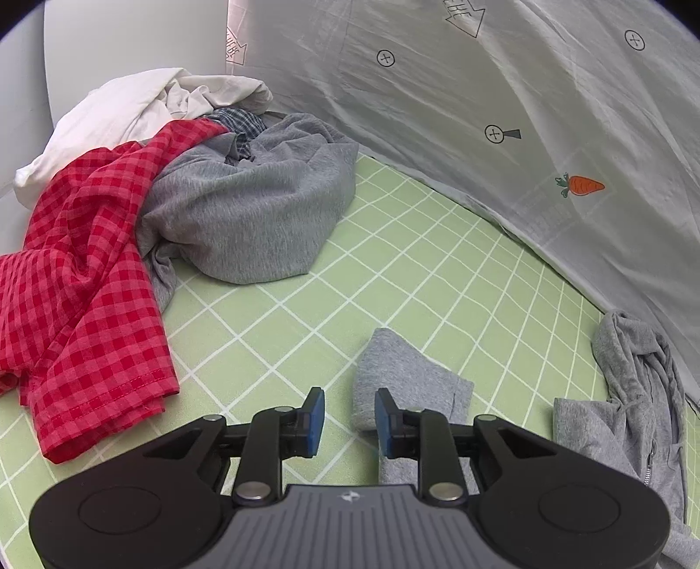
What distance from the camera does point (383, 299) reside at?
0.29m

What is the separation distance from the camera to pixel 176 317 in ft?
0.79

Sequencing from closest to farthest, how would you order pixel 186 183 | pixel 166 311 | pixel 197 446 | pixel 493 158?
pixel 197 446, pixel 186 183, pixel 166 311, pixel 493 158

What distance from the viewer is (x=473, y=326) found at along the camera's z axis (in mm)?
300

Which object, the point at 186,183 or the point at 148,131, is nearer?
the point at 186,183

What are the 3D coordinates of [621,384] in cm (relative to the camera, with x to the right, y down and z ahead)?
(31.2, 7.6, 27.2)

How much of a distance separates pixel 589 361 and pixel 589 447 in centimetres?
14.9

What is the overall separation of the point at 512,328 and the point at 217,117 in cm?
45.6

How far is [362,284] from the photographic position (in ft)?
0.99

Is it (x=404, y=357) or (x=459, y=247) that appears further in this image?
(x=459, y=247)

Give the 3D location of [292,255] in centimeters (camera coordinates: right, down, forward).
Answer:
(-5.0, -5.6, 28.4)

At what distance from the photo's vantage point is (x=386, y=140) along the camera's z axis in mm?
458

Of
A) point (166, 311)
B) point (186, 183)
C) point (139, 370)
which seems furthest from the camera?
point (166, 311)

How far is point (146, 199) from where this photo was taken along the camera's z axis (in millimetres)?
212

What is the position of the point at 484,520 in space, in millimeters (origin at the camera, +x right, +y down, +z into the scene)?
(25, 38, 49)

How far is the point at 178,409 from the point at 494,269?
0.36m

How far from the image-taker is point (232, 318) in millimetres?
251

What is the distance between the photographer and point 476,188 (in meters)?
0.43

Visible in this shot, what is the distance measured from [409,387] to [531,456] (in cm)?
16.1

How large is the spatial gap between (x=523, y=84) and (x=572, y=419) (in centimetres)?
39.0

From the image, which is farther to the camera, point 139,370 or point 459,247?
point 459,247

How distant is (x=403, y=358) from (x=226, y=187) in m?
0.19

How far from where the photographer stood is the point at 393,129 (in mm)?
440
